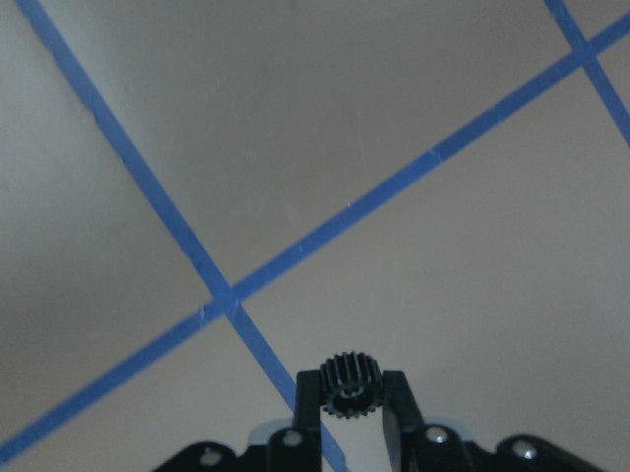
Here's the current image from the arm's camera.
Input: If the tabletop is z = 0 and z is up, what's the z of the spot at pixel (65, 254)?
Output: Around 0.0 cm.
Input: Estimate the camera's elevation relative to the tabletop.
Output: Around 24.7 cm.
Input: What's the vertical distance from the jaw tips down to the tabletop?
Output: Around 9.0 cm.
